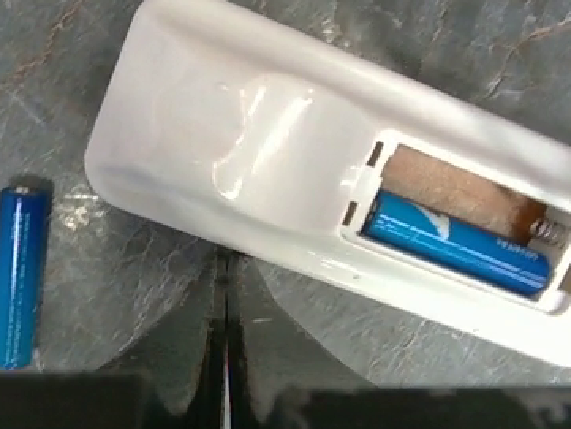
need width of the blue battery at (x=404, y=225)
1.0 centimetres
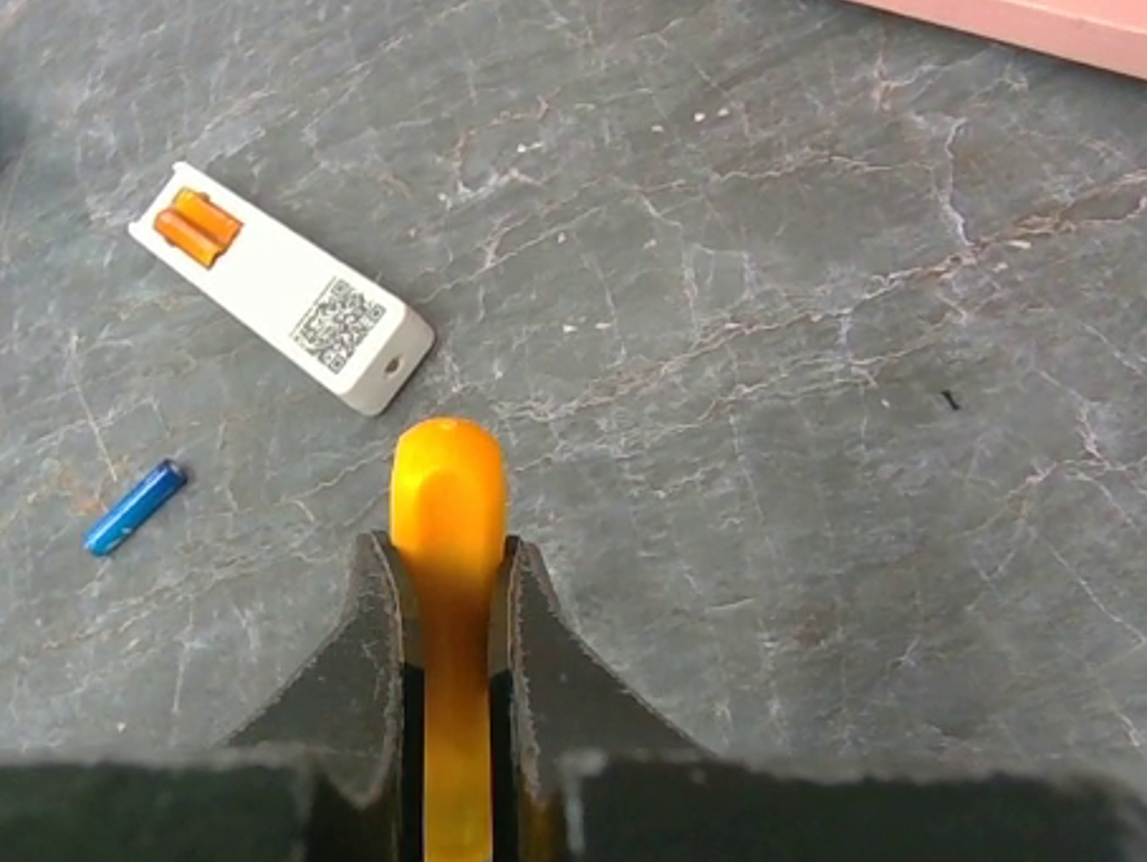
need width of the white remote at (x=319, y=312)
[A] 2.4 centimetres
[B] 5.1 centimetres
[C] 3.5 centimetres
C
